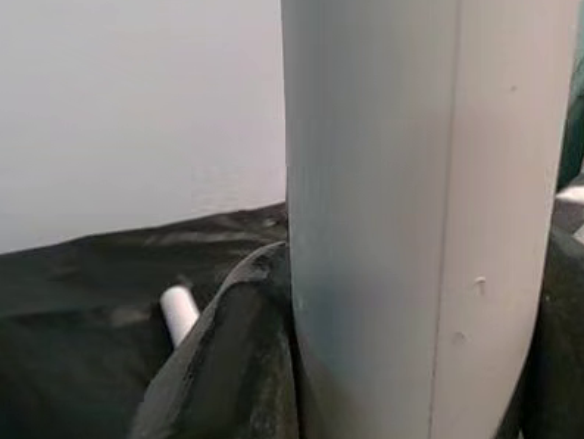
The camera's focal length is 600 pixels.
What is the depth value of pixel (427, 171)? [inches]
2.3 in
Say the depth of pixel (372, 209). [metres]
0.062 m
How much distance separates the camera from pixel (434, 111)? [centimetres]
5.7 cm
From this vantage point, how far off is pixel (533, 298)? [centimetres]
6.8 cm
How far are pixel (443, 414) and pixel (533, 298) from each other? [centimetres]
1.7 cm
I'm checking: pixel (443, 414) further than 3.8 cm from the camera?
yes
